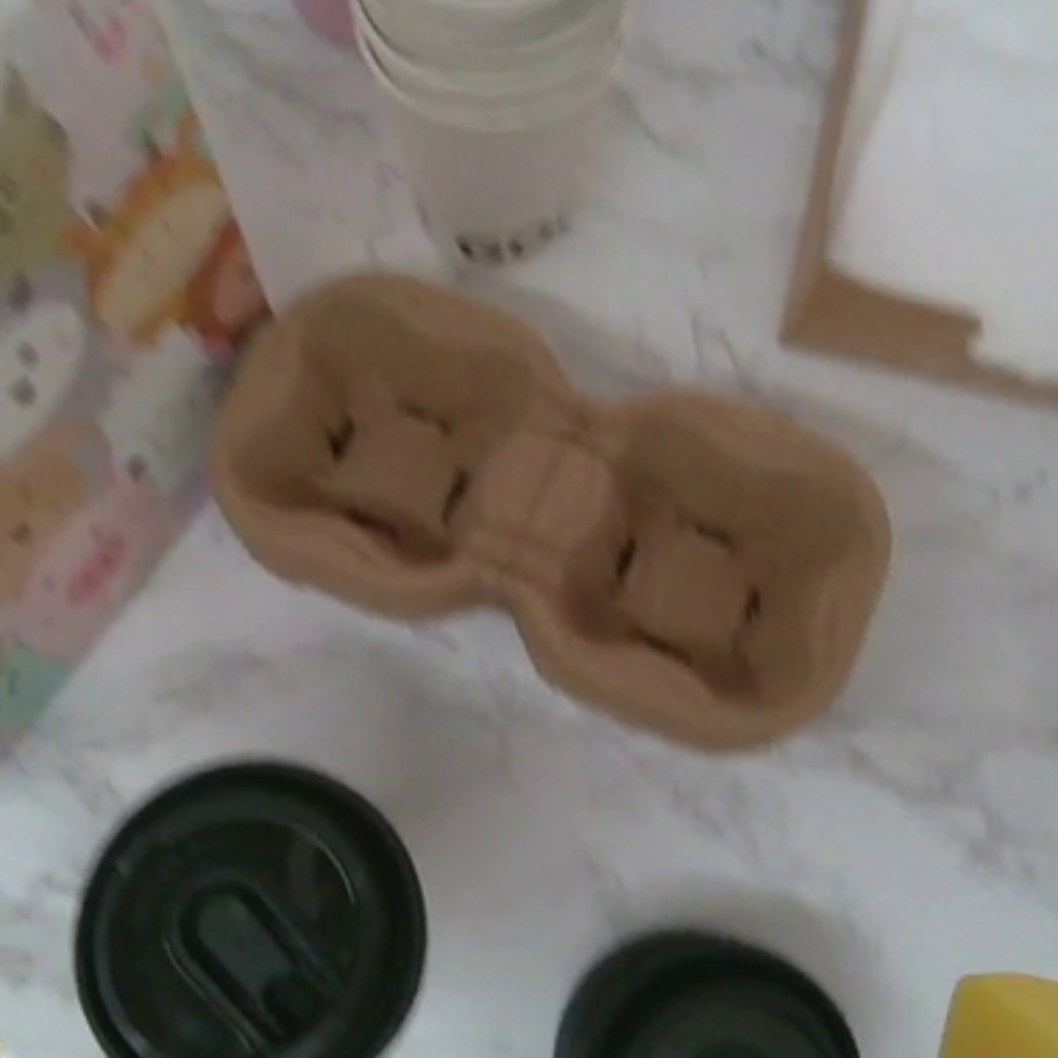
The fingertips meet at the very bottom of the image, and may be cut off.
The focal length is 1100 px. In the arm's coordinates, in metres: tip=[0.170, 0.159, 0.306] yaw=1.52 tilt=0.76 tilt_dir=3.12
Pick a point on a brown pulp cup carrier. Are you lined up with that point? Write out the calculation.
Brown pulp cup carrier: pixel (680, 549)
Spot straight below the gripper: (491, 968)
Offset right in the picture ≈ 0.065 m
Offset up in the picture ≈ 0.137 m
Picture right, in the arm's axes = (cos(yaw), sin(yaw)) = (cos(1.52), sin(1.52)) = (0.051, 0.999)
Picture up, in the arm's axes = (-sin(yaw), cos(yaw)) = (-0.999, 0.051)
Move = offset right × picture right + offset up × picture up = 0.065 × (0.051, 0.999) + 0.137 × (-0.999, 0.051) = (-0.134, 0.072) m
Goal = tip + move = (0.170, 0.159) + (-0.134, 0.072) = (0.036, 0.231) m
Length of the move = √((-0.134)² + 0.072²) = 0.152 m
Lined up (within 0.02 m)? 0.152 ≥ 0.02, so no
